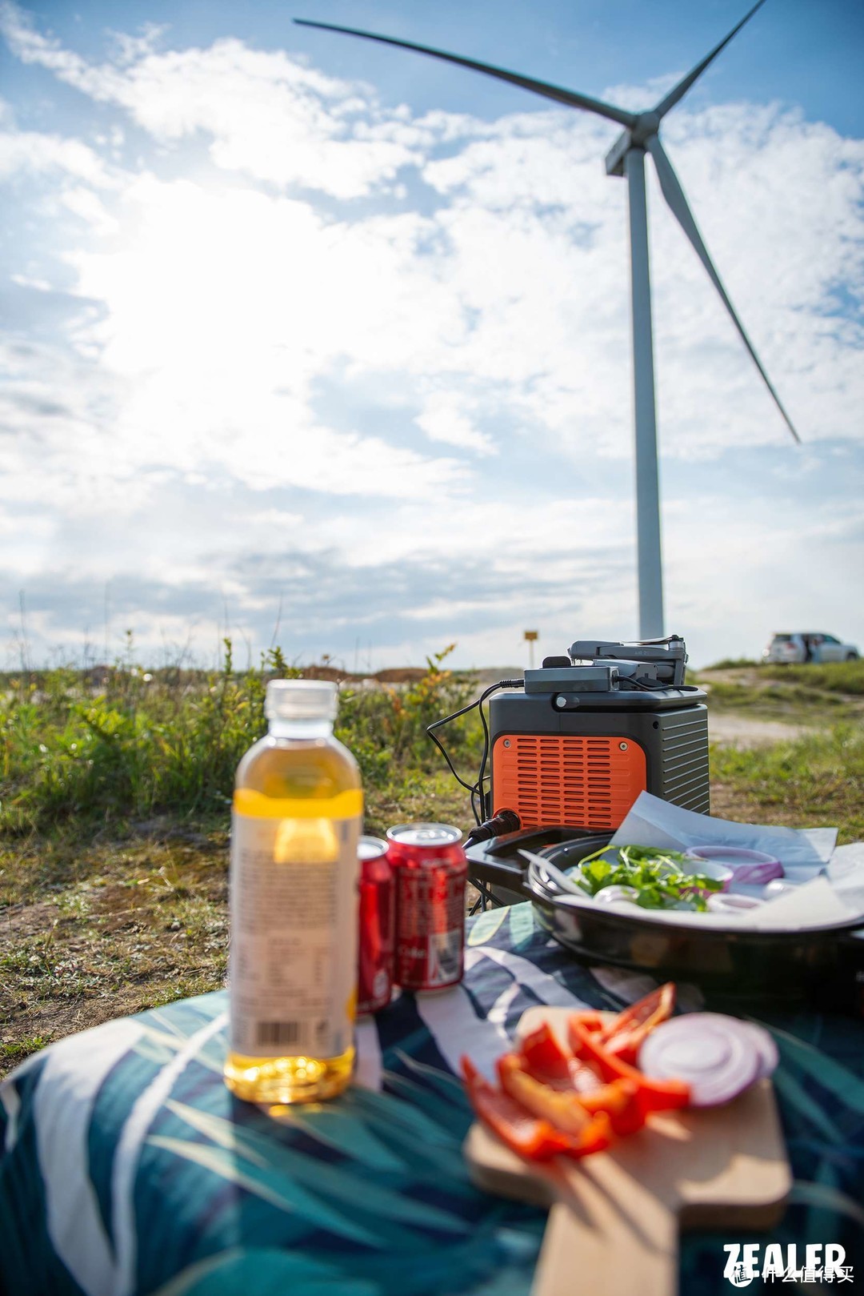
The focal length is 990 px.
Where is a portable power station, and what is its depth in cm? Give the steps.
Location: (598, 736)
Opposite edges: (478, 780), (704, 697)
Size in the image = √((704 - 478)² + (780 - 697)²) = 241 px
Actual size ≈ 28.8 cm
Depth = focal length · actual size / size in the image = 990 · 28.8 / 241 = 118.3 cm
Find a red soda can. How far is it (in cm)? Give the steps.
Location: (376, 925)
Opposite edges: (374, 1011), (376, 837)
Size in the image = √((376 - 374)² + (1011 - 837)²) = 174 px
Actual size ≈ 11.3 cm
Depth = focal length · actual size / size in the image = 990 · 11.3 / 174 = 64.3 cm
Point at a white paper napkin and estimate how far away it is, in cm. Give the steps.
Location: (726, 833)
Opposite edges: (625, 820), (830, 854)
Size in the image = √((830 - 625)² + (854 - 820)²) = 208 px
Actual size ≈ 18.9 cm
Depth = focal length · actual size / size in the image = 990 · 18.9 / 208 = 90.0 cm
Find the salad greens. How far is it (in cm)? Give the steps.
Location: (646, 876)
Opposite edges: (568, 870), (722, 889)
Size in the image = √((722 - 568)² + (889 - 870)²) = 155 px
Actual size ≈ 12.1 cm
Depth = focal length · actual size / size in the image = 990 · 12.1 / 155 = 77.3 cm
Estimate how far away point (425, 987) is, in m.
0.68
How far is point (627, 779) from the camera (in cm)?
114.1
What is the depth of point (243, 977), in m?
0.55
